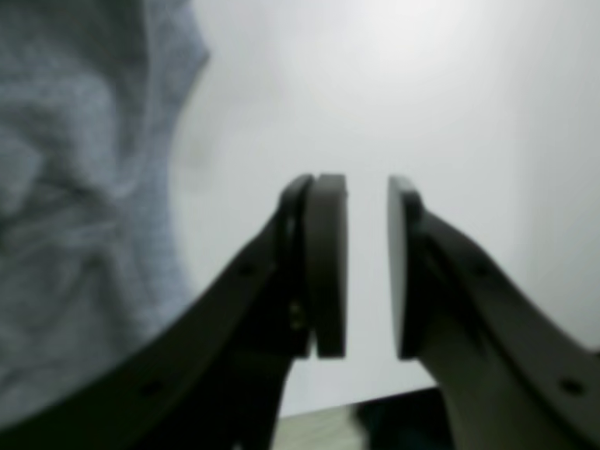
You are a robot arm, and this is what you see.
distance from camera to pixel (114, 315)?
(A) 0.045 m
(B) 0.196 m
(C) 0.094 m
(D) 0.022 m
B
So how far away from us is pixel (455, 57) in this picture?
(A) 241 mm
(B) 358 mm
A
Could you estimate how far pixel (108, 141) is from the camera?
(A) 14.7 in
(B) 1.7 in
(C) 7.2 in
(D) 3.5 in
C
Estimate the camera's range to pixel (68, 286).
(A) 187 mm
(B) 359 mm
A
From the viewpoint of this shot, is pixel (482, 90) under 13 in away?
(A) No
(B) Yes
B
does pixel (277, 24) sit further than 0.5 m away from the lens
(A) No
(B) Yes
A
